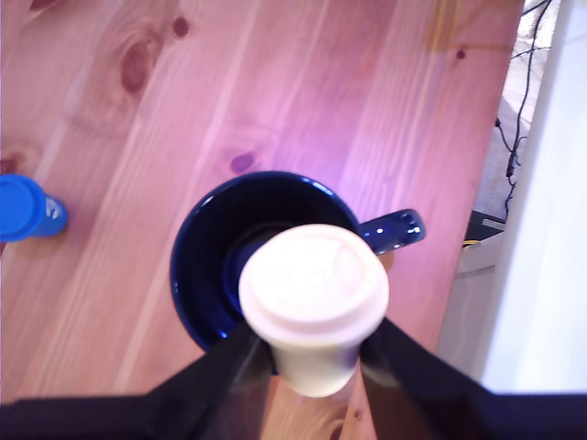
Q: In the actual world, point (138, 317) is how far from the capsule at (313, 291)?
A: 7.6 inches or so.
Q: Give me the depth of the blue cap at (25, 208).
A: Looks like 8.7 inches.
Q: How far back from the lens is the capsule at (313, 291)?
A: Roughly 3.8 inches from the viewpoint.
Q: From this vantage point, how far off is point (432, 205)?
A: Its depth is about 10.6 inches.
Q: Find the real distance, not the image one, between the blue cap at (25, 208) and point (412, 191).
A: Approximately 8.9 inches.
Q: Distance from camera to point (138, 317): does it exceed 7 inches? (Y/N)
A: Y.
Q: distance point (482, 92) and point (413, 16)
A: Best guess: 2.8 inches.
Q: Say the depth of point (413, 16).
A: Close to 11.2 inches.
